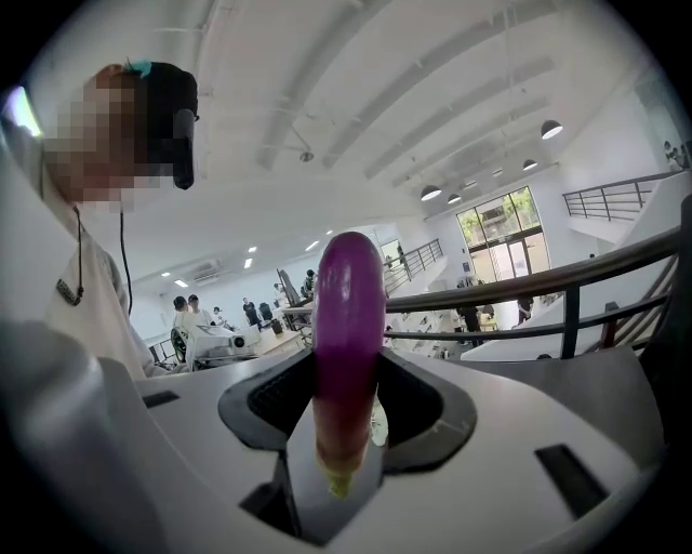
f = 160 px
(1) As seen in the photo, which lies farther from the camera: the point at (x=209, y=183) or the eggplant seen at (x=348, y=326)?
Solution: the point at (x=209, y=183)
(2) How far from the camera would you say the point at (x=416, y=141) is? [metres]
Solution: approximately 2.27 meters
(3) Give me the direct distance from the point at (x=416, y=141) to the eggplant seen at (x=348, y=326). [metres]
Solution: approximately 3.44 meters
